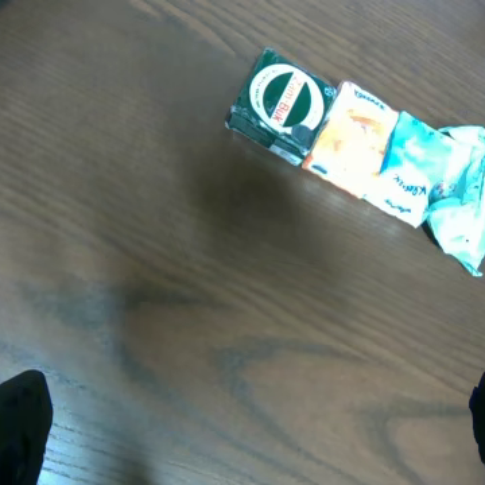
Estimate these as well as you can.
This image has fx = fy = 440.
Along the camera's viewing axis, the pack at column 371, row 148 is 31.0 cm out.
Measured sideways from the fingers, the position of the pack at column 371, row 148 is 8.1 cm to the right.
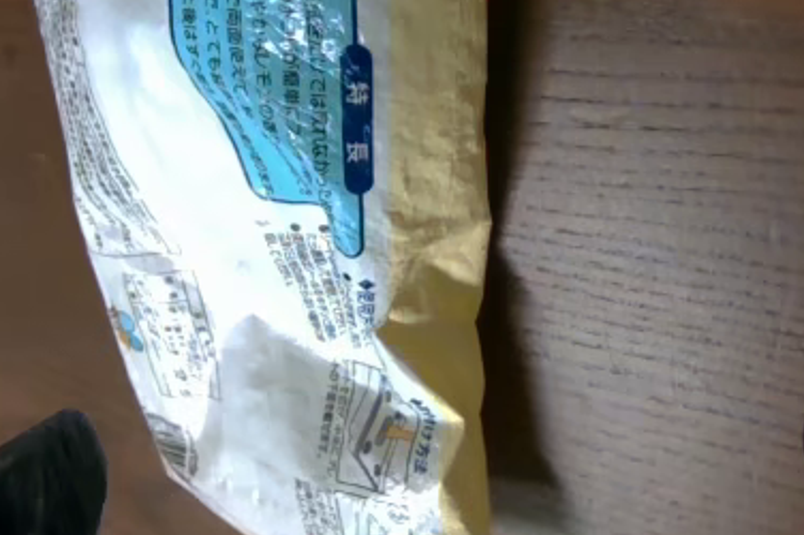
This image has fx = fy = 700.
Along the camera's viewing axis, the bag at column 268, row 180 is 13.4 cm out.
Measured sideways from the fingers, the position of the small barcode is 7.8 cm to the left.
